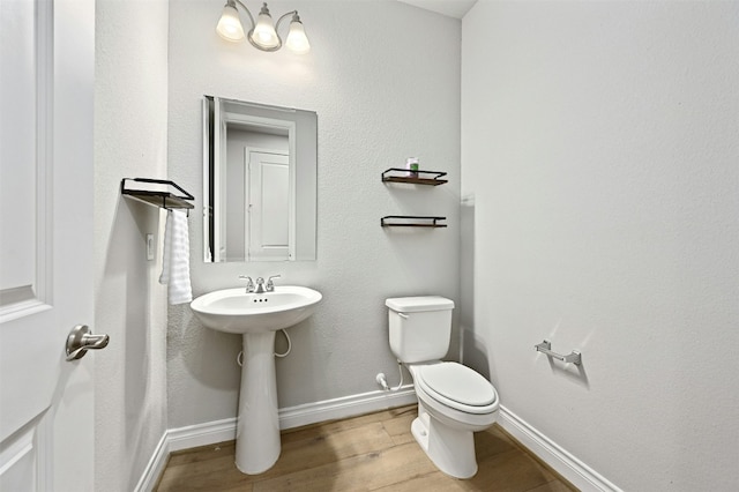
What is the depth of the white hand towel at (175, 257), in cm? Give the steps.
Endpoints: (171, 210), (177, 304)
Physical size ≈ 40.0 cm
Size in pixels = √((177 − 171)² + (304 − 210)²) = 94 px
Focal length ≈ 290 px
Distance = focal length × physical size / size in pixels = 290 × 40.0 / 94 = 123.4 cm
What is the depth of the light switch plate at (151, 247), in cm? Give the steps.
Endpoints: (149, 233), (151, 261)
Physical size ≈ 12.1 cm
Size in pixels = √((151 − 149)² + (261 − 233)²) = 28 px
Distance = focal length × physical size / size in pixels = 290 × 12.1 / 28 = 125.3 cm
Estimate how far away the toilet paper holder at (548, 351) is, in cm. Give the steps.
Endpoints: (535, 345), (581, 361)
Physical size ≈ 22.2 cm
Size in pixels = √((581 − 535)² + (361 − 345)²) = 49 px
Distance = focal length × physical size / size in pixels = 290 × 22.2 / 49 = 131.4 cm
